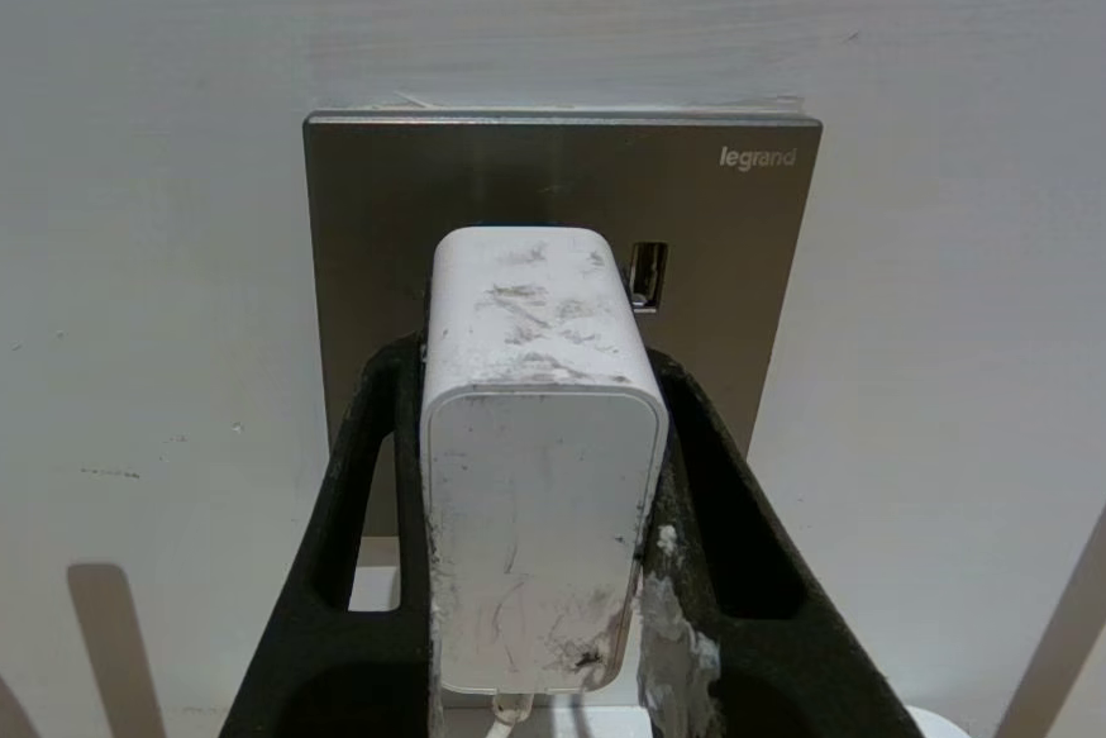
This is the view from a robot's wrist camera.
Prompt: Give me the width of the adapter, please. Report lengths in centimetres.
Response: Approx. 2.9 cm

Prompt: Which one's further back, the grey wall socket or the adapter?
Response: The grey wall socket

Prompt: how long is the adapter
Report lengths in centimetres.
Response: Approx. 6.9 cm

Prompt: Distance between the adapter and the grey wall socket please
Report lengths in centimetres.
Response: Approx. 7.5 cm

